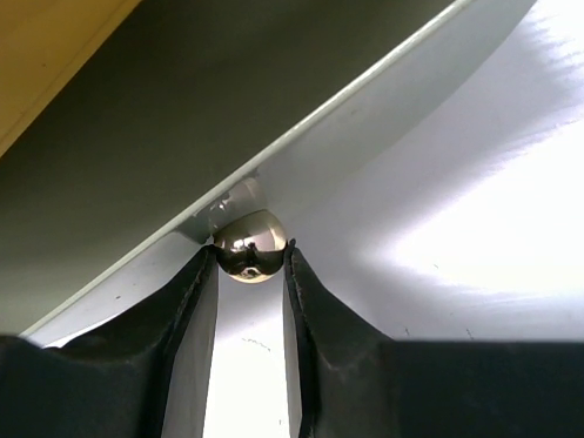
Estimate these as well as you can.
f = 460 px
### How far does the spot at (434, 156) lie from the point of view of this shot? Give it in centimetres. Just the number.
17

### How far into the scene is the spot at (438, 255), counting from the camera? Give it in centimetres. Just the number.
17

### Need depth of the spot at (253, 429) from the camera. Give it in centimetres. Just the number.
22

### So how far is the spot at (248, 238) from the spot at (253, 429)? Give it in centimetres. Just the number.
12

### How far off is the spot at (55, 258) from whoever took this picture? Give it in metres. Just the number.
0.14

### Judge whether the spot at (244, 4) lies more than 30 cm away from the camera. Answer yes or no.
No

